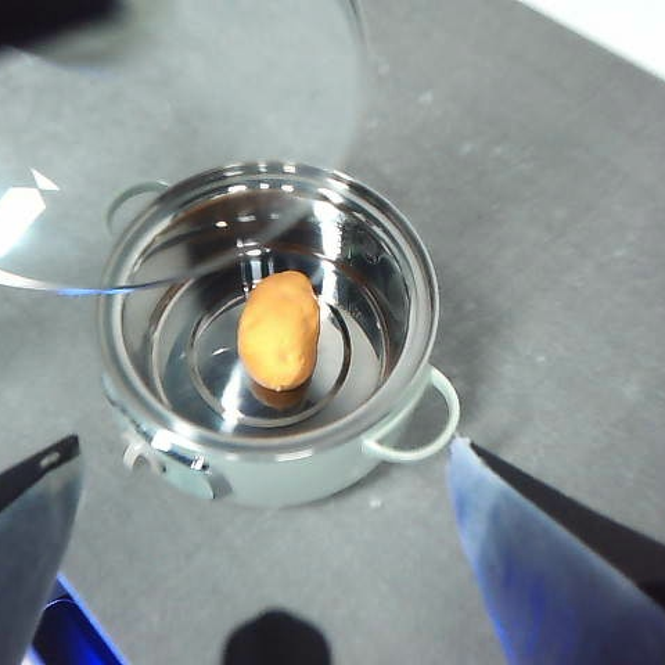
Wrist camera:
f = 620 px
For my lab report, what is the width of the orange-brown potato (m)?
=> 0.059m
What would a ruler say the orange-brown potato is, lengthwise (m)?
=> 0.090m
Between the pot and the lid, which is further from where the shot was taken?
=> The lid
